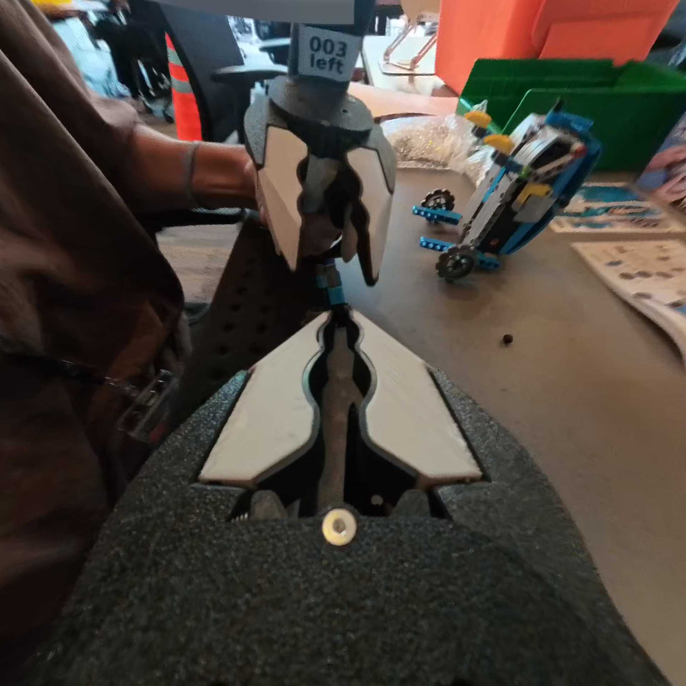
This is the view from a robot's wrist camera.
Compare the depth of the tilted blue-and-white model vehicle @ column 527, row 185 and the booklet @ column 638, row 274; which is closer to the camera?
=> the tilted blue-and-white model vehicle
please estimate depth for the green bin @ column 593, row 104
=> around 0.385 meters
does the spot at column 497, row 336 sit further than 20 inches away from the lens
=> nope
